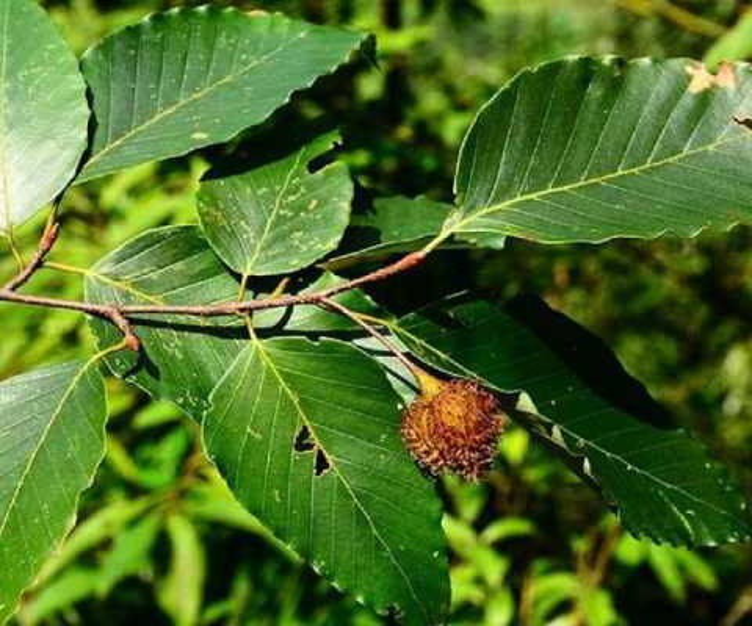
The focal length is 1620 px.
(1) What is the distance between the camera and the shaded leaf at 199,79?
A. 22.0 centimeters
B. 73.8 centimeters
C. 32.9 centimeters
D. 49.3 centimeters
Solution: C
(2) distance from camera to pixel 63,160?
A. 15.5 centimeters
B. 31.9 centimeters
C. 65.7 centimeters
Solution: B
(3) How far is it from the branch at 273,301 over to the brown twig at 373,334?
A. 2.0 centimeters
B. 3.2 centimeters
Solution: A
(4) The brown seed pod at 453,428 — depth?
A. 63.8 centimeters
B. 43.1 centimeters
C. 29.2 centimeters
D. 94.3 centimeters
Solution: C
(5) How far is the brown twig at 373,334 from where the picture was taken?
A. 44.4 centimeters
B. 29.9 centimeters
Solution: B
